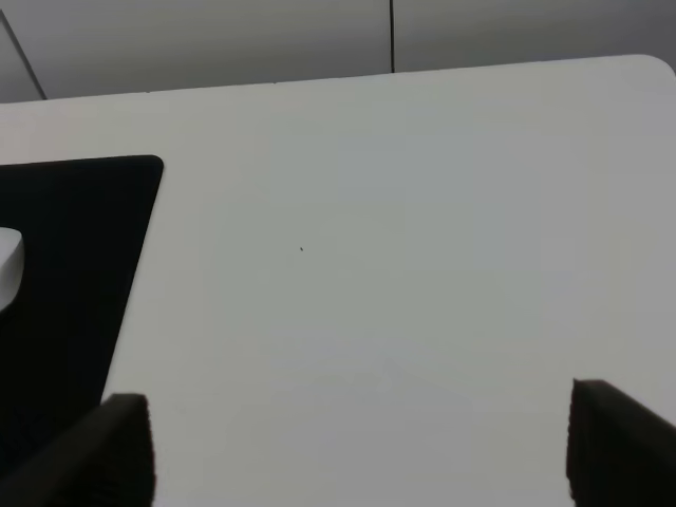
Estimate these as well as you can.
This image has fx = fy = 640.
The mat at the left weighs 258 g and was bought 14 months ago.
Depth to the spot at (374, 186), please.
=> The camera is 55.4 centimetres from the spot at (374, 186).
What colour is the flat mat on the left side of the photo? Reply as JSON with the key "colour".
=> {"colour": "black"}
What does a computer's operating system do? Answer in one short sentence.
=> It manages the computer's hardware and lets other programs run.
How far away from the viewer does the mouse @ (8, 267) sit?
=> Approximately 51.4 centimetres.
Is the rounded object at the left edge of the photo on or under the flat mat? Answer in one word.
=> On
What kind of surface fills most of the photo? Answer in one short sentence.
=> It is a plain, smooth white tabletop.
The mouse @ (8, 267) from the spot at (415, 418), distance?
=> That's roughly 34.0 centimetres.
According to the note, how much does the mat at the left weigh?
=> 258 g
